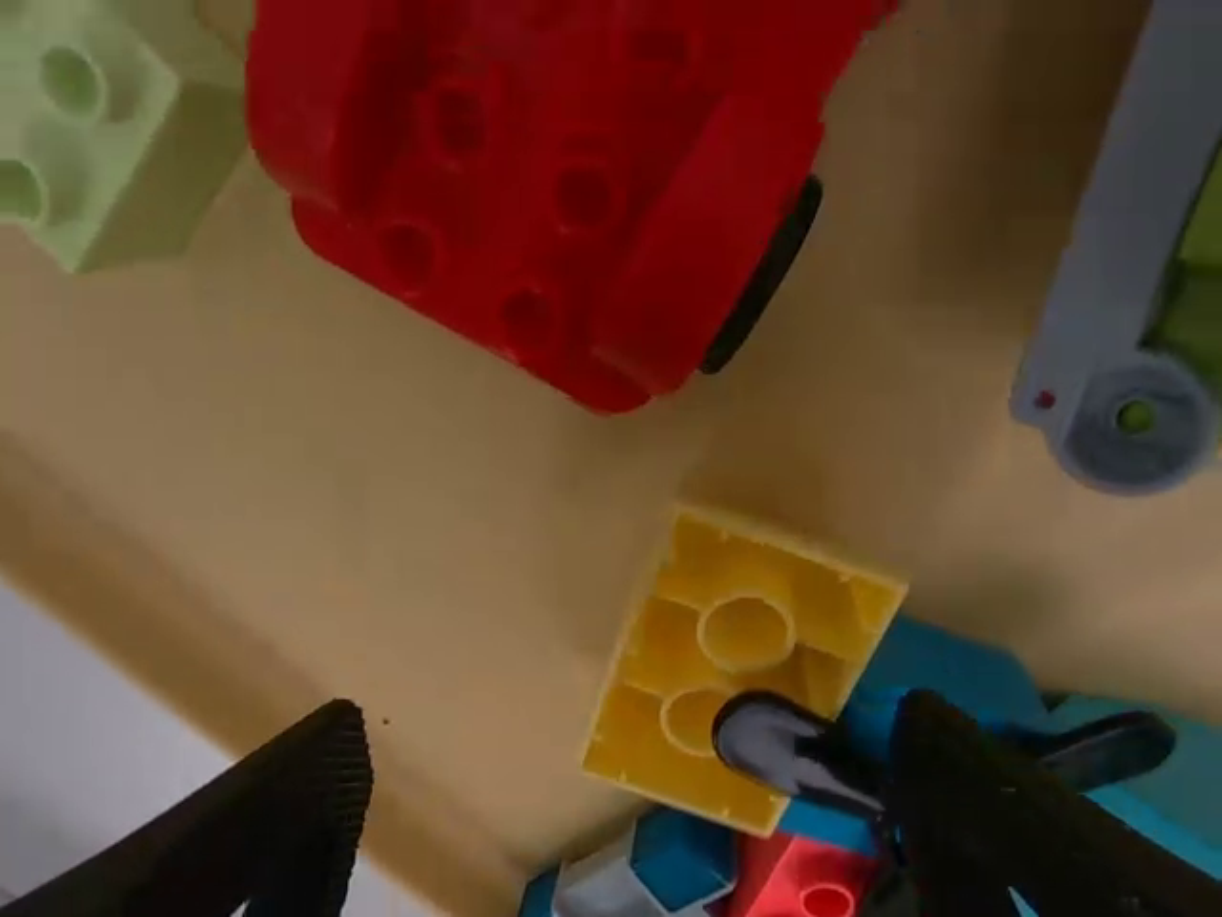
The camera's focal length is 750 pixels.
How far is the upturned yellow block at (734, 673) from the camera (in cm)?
10.7
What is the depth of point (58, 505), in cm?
13.8
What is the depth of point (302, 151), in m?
0.081
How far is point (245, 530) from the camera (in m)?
0.136
